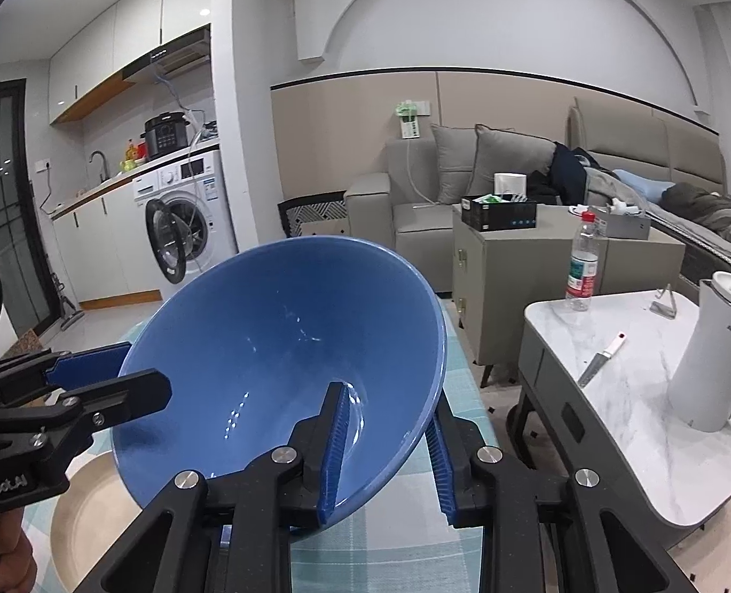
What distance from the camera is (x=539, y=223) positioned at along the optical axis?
2.646 feet

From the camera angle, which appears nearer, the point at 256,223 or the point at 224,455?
the point at 224,455

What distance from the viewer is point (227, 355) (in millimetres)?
190

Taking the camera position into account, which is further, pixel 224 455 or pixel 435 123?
pixel 435 123

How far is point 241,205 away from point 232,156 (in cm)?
26.3

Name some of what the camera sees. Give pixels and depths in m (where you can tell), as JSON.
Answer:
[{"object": "knife", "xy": [601, 360], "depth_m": 0.469}, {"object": "white kettle", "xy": [726, 355]}, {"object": "water bottle", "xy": [582, 264]}]

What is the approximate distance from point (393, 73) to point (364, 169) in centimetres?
66.0

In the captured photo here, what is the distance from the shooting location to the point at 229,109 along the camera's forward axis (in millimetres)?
1334

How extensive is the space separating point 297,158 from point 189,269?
0.951 meters

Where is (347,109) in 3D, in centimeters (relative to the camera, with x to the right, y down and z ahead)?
(-12.4, -115.1, 177.2)

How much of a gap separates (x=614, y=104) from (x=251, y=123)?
234.7 cm

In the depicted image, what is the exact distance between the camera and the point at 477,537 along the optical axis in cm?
20.1

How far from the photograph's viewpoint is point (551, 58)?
4.819ft

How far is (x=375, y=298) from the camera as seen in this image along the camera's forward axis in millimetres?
170

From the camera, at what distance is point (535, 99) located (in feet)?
5.286

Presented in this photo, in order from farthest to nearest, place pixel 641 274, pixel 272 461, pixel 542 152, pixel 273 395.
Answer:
pixel 542 152 → pixel 641 274 → pixel 273 395 → pixel 272 461

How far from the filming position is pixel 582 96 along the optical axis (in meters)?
1.527

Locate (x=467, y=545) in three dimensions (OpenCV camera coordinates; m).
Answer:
(0.079, 0.198, 0.195)
